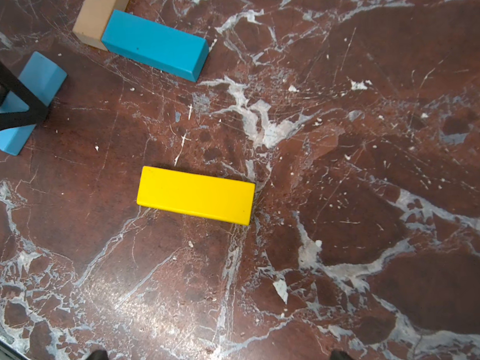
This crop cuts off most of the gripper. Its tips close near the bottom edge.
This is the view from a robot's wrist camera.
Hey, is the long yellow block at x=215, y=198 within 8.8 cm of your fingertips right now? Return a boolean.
False

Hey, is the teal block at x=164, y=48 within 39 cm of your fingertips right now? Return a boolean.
True

